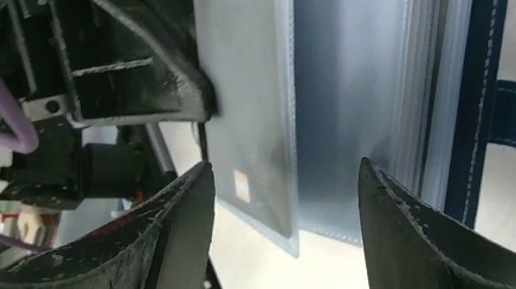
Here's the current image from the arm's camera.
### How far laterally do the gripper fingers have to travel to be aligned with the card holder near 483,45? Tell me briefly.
Just about 5.2 cm right.

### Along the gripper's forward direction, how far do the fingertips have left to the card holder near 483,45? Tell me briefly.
1.2 cm in the pointing direction.

